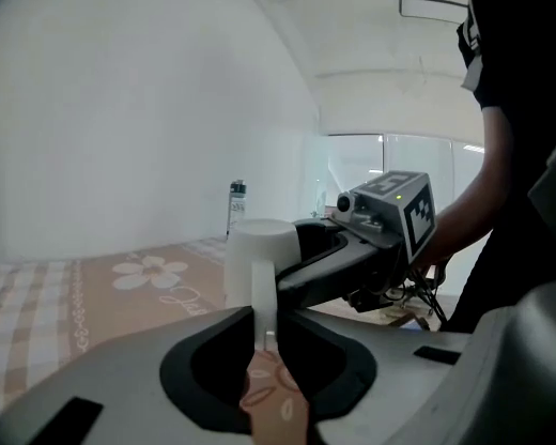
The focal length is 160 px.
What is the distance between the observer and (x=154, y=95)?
34.4 centimetres

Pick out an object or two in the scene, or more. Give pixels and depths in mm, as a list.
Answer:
- cup (260,260): 109 mm

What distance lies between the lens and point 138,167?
363 millimetres

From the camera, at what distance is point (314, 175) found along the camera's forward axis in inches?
72.07

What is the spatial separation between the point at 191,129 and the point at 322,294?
0.66 meters

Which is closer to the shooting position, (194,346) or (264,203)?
(194,346)

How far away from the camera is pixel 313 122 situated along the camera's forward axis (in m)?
1.66

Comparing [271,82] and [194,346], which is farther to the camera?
[271,82]

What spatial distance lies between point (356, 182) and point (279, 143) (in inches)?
82.38

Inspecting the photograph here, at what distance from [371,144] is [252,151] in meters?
2.38

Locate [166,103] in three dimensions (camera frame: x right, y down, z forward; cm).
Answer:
(-36.4, -39.6, 38.7)

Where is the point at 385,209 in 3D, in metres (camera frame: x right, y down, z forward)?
(0.096, -0.012, 0.130)

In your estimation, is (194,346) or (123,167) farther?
(123,167)

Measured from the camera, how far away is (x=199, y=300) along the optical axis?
23.4 cm

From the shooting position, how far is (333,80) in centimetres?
198.7

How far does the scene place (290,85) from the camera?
44.50 inches

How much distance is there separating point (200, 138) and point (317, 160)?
157.3cm

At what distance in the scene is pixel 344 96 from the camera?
204.8 cm
